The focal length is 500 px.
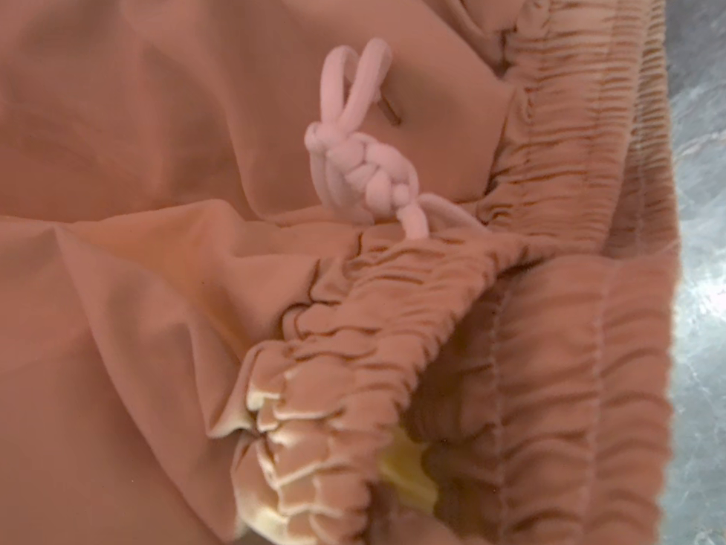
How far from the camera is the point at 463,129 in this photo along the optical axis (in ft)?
0.51

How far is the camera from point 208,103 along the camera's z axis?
0.749ft

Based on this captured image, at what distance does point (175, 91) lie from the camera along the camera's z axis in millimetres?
233

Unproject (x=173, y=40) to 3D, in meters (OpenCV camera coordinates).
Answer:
(-0.082, -0.093, 0.218)

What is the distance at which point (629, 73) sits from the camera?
143mm

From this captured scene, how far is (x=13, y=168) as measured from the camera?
299 mm

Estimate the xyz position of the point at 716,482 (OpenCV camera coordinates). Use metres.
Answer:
(0.154, 0.086, 0.221)

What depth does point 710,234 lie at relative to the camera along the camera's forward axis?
0.617 ft

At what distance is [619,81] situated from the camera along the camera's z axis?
143mm

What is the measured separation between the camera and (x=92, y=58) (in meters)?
0.25

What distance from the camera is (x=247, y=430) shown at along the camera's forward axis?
11.9cm
